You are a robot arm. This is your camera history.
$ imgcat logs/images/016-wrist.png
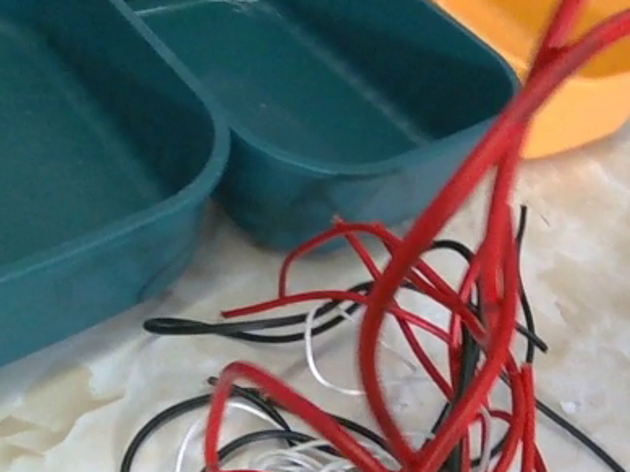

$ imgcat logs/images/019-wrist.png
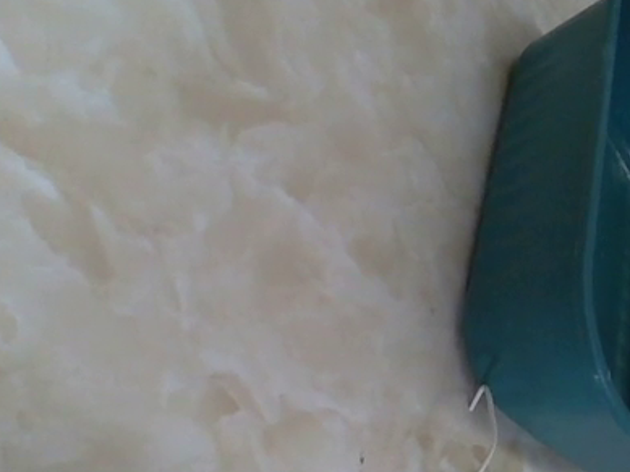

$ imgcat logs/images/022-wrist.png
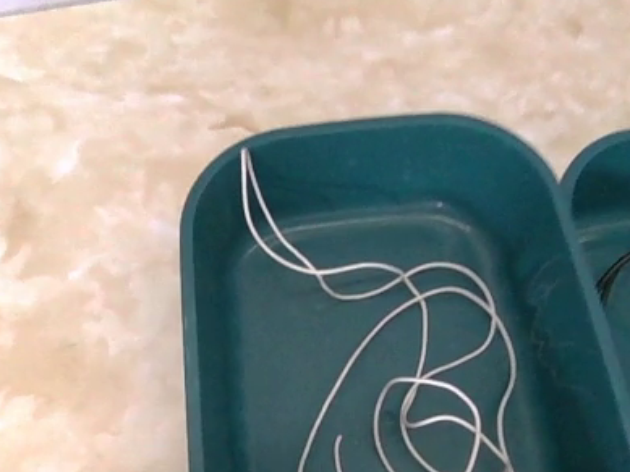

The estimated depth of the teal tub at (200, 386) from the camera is 9.3 inches.
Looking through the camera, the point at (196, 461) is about 8.8 inches away.
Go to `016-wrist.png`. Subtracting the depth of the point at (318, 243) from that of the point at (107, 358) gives -1.6 inches.
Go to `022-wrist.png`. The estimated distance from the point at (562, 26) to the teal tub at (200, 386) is 13.0 inches.
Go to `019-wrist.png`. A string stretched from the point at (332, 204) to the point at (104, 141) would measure 3.5 inches.
